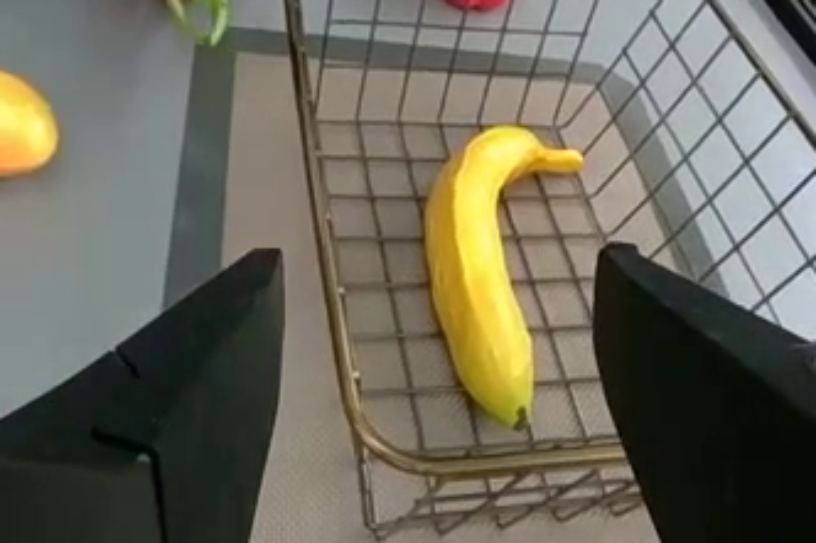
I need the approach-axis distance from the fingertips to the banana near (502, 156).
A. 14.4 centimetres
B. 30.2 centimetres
B
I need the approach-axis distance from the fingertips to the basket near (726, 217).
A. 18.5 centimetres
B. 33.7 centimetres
B
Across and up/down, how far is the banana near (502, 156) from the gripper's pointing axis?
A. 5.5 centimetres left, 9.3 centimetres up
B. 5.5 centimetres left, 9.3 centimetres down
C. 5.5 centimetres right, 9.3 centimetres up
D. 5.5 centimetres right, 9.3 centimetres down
D
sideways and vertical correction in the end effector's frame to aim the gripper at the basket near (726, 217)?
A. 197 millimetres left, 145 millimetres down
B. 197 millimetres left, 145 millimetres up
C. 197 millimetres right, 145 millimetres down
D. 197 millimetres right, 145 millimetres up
C
